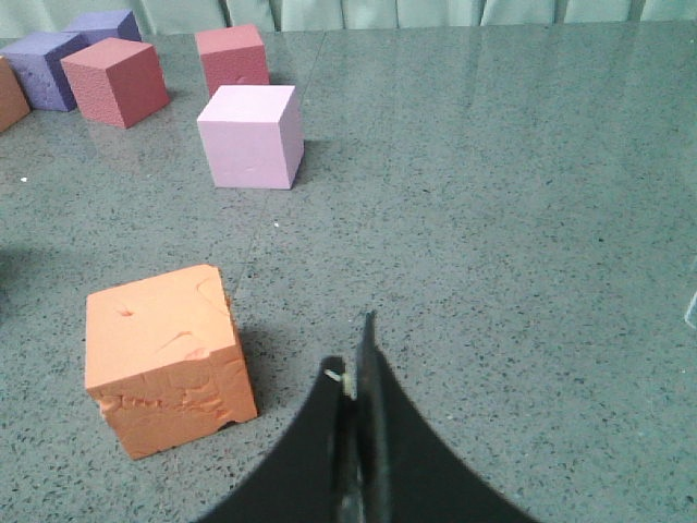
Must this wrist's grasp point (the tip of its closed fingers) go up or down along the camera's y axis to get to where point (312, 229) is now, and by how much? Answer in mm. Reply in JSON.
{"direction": "up", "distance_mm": 46}

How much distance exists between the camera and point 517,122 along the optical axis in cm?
48.7

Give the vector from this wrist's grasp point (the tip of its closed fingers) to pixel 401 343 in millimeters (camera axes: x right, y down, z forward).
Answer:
(29, 22, 190)

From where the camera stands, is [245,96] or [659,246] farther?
[245,96]

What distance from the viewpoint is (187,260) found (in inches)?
14.60

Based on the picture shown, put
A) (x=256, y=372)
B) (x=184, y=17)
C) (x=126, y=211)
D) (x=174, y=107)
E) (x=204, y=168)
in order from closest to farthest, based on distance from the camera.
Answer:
(x=256, y=372) < (x=126, y=211) < (x=204, y=168) < (x=174, y=107) < (x=184, y=17)

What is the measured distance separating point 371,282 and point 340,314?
3.3 cm

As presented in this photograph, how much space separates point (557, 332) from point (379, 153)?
222 millimetres

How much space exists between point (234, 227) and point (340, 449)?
0.33 m

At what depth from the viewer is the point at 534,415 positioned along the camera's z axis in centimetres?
26.8

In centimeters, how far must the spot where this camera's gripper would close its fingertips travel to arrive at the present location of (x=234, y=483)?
16.4

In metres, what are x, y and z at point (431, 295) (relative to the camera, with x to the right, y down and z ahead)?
(0.054, 0.029, 0.333)

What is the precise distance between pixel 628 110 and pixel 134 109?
46.3 centimetres

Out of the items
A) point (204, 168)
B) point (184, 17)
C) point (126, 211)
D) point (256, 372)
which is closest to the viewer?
point (256, 372)

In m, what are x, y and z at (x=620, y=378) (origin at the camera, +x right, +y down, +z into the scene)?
(0.143, 0.068, 0.282)

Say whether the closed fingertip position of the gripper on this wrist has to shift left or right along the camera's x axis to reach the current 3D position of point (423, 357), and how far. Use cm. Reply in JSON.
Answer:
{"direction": "right", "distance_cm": 4.0}

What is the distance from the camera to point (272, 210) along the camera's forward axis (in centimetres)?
40.8

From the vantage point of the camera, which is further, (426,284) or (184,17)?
(184,17)

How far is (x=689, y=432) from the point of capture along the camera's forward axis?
25.7 centimetres

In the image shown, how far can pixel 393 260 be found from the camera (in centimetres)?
35.9

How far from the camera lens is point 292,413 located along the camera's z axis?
0.908 feet

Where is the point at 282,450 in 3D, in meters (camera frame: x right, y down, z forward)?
(-0.009, 0.029, 0.078)

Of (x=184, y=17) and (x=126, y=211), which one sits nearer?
(x=126, y=211)

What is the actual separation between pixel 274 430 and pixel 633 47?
1.891 feet

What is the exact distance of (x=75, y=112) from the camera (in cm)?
55.3

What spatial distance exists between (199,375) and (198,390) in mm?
11

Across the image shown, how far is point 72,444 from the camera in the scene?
0.889 feet
